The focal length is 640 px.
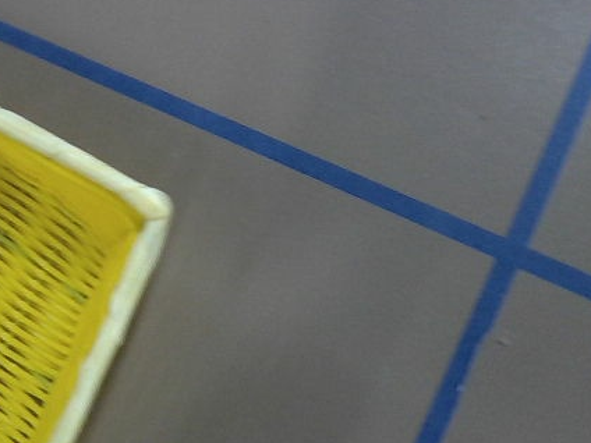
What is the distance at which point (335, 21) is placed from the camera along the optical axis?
0.31 metres

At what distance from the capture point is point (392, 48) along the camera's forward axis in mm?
307

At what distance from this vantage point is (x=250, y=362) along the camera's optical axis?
29.9cm

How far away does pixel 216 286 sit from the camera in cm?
30.5

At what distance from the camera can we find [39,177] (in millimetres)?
294

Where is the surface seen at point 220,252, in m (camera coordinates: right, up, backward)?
(-0.036, -0.015, -0.307)

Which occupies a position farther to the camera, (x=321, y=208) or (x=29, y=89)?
(x=29, y=89)

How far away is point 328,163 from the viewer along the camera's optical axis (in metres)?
0.31

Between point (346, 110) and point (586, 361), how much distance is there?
15.2 cm

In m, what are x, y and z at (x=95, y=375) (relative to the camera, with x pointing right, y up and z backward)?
(-0.081, -0.062, -0.253)

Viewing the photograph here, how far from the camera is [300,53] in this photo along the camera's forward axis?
1.026 ft

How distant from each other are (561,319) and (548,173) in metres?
0.06

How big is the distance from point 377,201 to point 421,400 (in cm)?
9.1

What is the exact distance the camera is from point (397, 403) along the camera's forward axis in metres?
0.29

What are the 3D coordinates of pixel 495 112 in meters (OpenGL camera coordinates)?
(0.090, 0.049, -0.298)

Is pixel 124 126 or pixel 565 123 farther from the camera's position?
pixel 124 126

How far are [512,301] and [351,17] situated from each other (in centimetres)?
15.1

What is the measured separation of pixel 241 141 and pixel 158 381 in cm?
12.3

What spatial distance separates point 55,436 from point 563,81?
0.27 metres

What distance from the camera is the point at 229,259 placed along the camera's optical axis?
0.31 meters
